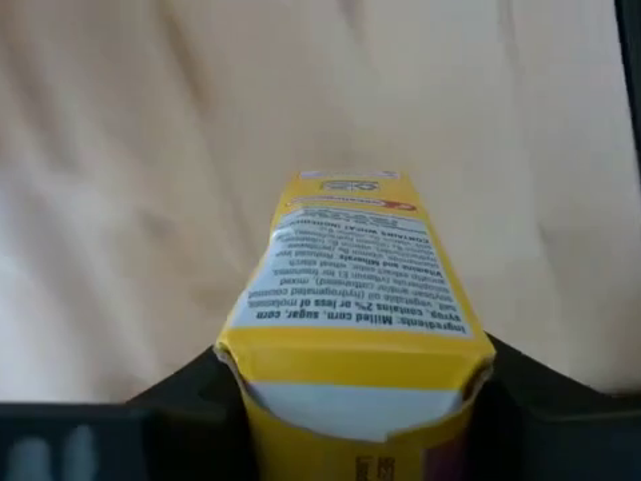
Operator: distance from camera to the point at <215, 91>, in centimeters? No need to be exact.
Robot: 24 cm
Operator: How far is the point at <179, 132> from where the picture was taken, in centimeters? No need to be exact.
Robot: 25 cm
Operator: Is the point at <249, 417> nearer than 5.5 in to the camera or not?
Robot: yes
